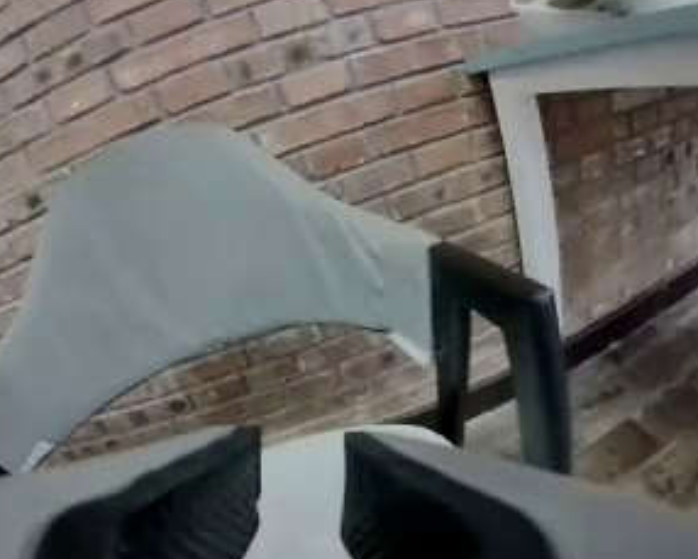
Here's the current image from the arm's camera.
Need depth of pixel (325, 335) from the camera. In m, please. 0.708 meters
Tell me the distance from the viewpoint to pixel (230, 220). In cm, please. 39.1 centimeters
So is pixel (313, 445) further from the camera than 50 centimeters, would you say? No
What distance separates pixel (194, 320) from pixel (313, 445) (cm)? 20.1 centimeters
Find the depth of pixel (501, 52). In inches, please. 19.3 inches
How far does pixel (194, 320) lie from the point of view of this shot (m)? 0.419 meters
